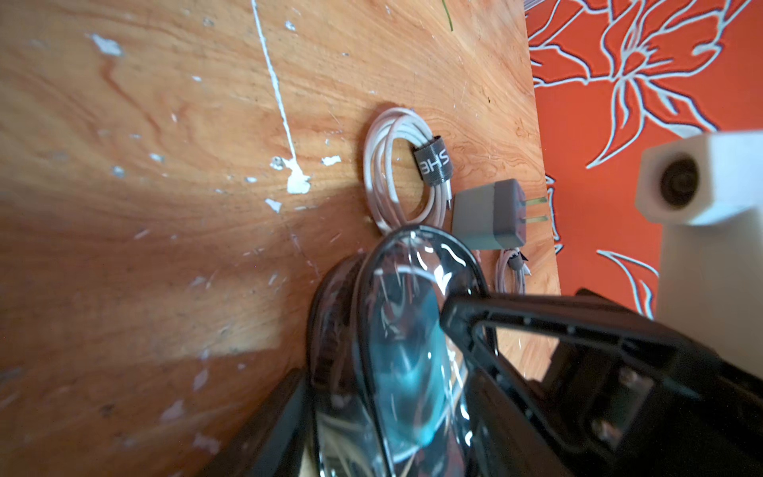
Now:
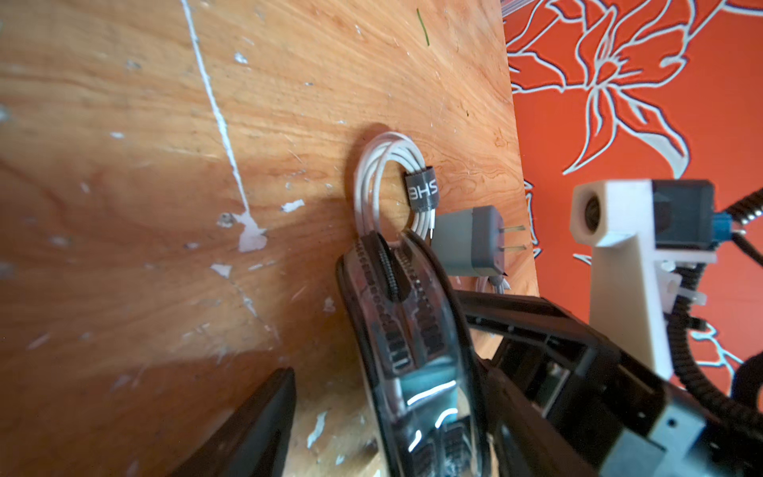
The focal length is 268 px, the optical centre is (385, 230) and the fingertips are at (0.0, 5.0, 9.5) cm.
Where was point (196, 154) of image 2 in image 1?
[254, 102]
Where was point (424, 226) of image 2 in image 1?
[442, 198]
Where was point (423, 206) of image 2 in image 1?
[436, 180]
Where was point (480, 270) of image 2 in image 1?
[502, 240]
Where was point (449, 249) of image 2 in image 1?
[471, 221]
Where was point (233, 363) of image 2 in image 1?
[281, 287]
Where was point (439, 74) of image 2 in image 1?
[462, 59]
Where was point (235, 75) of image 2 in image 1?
[285, 40]
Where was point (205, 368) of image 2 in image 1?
[260, 286]
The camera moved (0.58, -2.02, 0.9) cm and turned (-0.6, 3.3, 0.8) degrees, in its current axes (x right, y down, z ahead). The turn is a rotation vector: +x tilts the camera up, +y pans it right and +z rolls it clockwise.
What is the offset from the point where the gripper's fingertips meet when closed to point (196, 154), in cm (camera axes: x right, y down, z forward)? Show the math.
In image 1: (254, 102)
Lens distortion: small, but non-square pixels can throw off triangulation
Depth ≈ 8.1 cm
Right of the camera = (x − centre x) × depth / focal length = (196 − 385) × 8.1 / 268 = -5.7 cm
Down from the camera = (y − centre y) × depth / focal length = (154 − 230) × 8.1 / 268 = -2.3 cm
Offset = (right, down, depth) − fingertips = (-5.7, -2.3, 8.1) − (0.0, 5.0, 9.5) = (-5.7, -7.3, -1.4) cm
Between the fingers? no
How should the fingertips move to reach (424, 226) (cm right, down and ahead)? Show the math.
In image 1: (442, 198)
Lens distortion: small
With the camera's turn undone = (442, 198) rotated by (0.6, -3.3, -0.8) degrees = (426, 195)
Disparity in y = 195 − 226 = -31 px
Pixels from centre = 195 − 230 = -35 px
Depth = (focal length × move down − pixels from centre × move ahead) / disparity = (268 × (-2.02) − (-35) × 0.9) / (-31) = (-541.36 − (-31.5)) / (-31) = -509.86 / (-31) = 16.4 cm
Right of the camera = (x − centre x) × depth / focal length = (424 − 385) × 16.4 / 268 = 2.4 cm
Down from the camera = (y − centre y) × depth / focal length = (226 − 230) × 16.4 / 268 = -0.2 cm
Offset = (right, down, depth) − fingertips = (2.4, -0.2, 16.4) − (0.0, 5.0, 9.5) = (2.4, -5.2, 6.9) cm
Between the fingers? no
